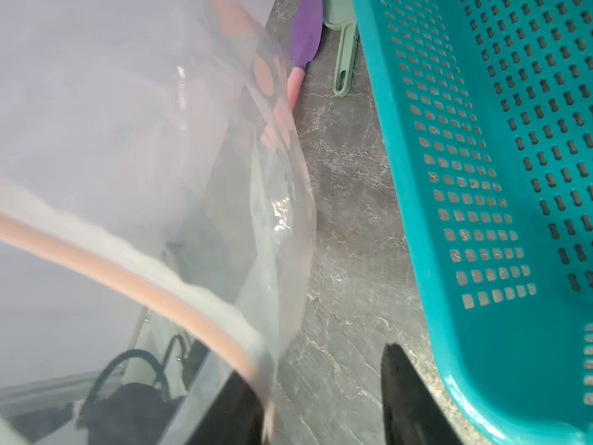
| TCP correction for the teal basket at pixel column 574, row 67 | 6.7 in right; 2.1 in up |
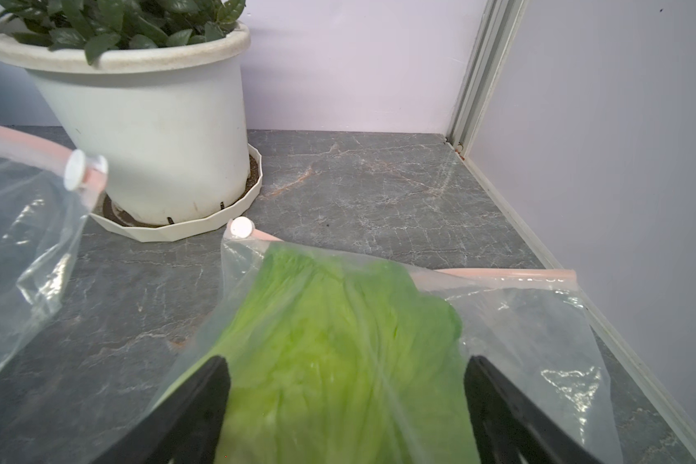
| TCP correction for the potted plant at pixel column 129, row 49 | 5.4 in left; 3.9 in up |
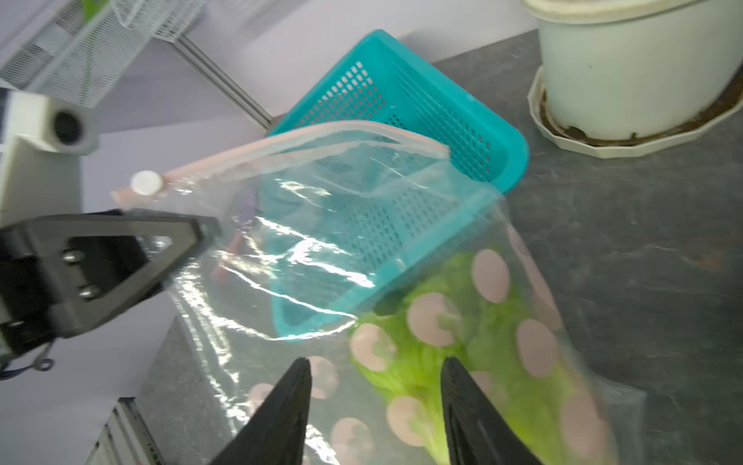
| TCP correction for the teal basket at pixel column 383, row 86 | 0.5 in right; 3.5 in up |
